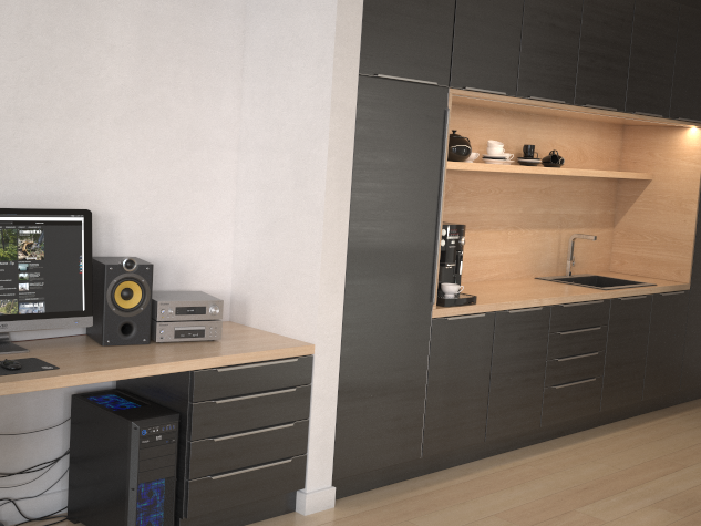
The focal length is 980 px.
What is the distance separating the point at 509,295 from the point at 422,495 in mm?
1322

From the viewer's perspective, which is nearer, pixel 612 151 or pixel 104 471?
pixel 104 471

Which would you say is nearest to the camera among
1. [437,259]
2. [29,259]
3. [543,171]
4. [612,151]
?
[29,259]

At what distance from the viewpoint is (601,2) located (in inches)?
212

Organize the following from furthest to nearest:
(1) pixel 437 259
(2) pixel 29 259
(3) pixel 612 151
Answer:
1. (3) pixel 612 151
2. (1) pixel 437 259
3. (2) pixel 29 259

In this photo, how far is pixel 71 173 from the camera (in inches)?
155

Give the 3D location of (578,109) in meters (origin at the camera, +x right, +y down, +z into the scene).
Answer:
(1.24, -0.84, 5.35)

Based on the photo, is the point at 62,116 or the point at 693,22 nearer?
the point at 62,116

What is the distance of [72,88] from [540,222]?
3.35 meters

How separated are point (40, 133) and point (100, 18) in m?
0.53

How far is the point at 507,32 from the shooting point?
4.83 m

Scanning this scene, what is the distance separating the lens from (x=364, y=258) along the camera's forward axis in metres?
4.32

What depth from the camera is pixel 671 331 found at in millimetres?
6433

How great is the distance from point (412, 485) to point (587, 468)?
1045mm

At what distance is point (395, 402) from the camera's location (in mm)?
4594

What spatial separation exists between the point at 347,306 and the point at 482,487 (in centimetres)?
121

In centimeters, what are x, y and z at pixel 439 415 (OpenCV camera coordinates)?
(44, 75, 483)

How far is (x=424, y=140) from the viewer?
4.50 m

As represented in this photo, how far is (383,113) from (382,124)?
0.16 ft

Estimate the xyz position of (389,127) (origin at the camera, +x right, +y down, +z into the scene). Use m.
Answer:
(0.17, -0.60, 4.33)

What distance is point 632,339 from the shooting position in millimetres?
6085

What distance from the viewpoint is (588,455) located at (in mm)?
5408

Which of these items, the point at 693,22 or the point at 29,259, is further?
the point at 693,22
